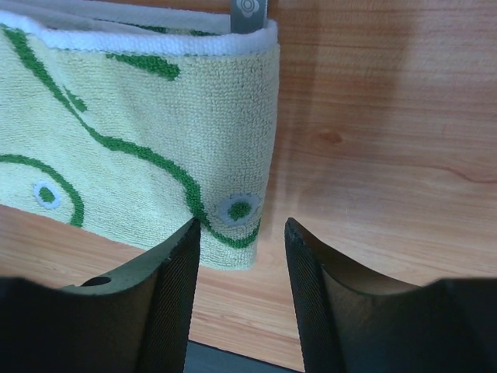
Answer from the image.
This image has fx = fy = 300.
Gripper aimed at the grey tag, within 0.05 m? no
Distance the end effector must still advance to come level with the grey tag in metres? 0.026 m
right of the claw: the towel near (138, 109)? no
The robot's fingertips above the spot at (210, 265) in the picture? yes
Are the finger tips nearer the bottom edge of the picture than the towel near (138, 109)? yes
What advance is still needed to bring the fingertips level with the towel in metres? 0.010 m
